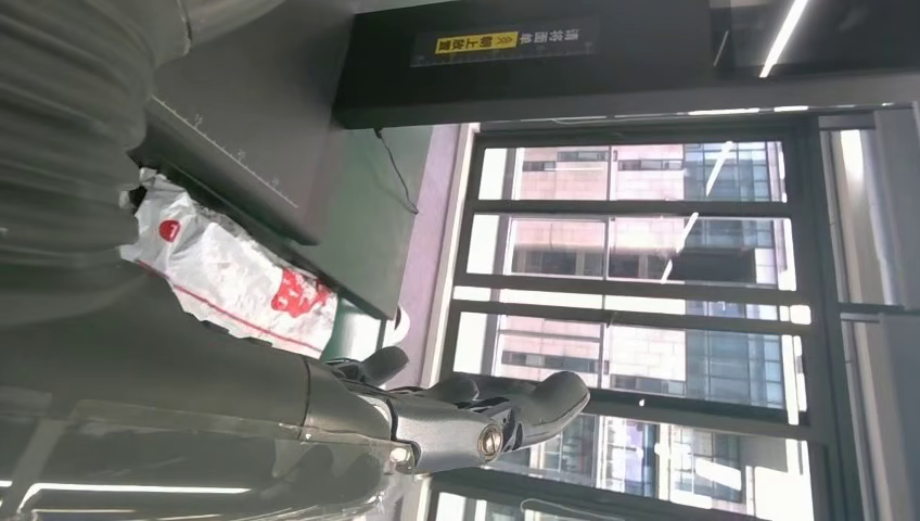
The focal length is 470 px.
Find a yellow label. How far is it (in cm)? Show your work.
Location: (496, 40)
Opposite edges: (437, 46), (518, 39)
Apparent size = sqrt((518 - 437)^2 + (46 - 39)^2) = 81 px
True size ≈ 8.9 cm
Depth = focal length * true size / apparent size = 470 * 8.9 / 81 = 51.6 cm
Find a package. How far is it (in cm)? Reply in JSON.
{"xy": [241, 295], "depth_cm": 44.3}
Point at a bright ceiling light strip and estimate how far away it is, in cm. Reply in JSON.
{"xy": [783, 37], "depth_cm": 40.8}
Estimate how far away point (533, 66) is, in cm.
47.1
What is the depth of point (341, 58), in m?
0.54
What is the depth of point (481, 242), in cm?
286.8
